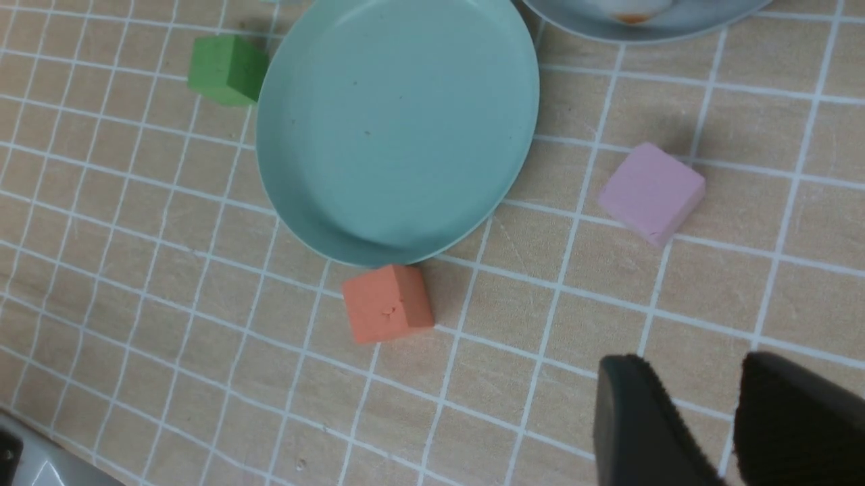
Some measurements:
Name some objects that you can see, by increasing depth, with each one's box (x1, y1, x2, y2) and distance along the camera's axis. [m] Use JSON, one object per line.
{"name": "purple cube", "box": [598, 142, 705, 247], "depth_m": 0.286}
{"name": "orange cube", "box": [342, 265, 435, 344], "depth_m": 0.330}
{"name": "light green plate", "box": [257, 0, 539, 267], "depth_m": 0.382}
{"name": "green cube", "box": [187, 34, 269, 106], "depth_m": 0.396}

